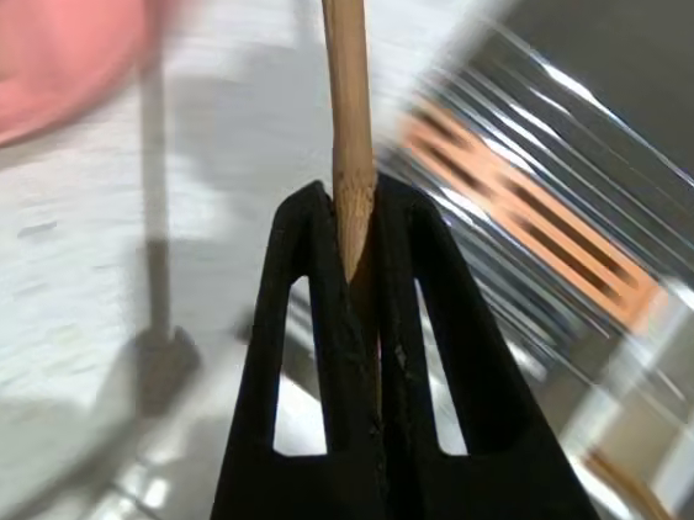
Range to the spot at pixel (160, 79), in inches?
10.9in
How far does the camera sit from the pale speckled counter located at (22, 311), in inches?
10.2in
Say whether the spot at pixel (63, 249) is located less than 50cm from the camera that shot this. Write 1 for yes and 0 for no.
1
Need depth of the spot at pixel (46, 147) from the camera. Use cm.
26.7cm
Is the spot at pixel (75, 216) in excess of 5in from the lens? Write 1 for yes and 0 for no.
1
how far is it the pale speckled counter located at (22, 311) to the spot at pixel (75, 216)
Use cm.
3.6cm
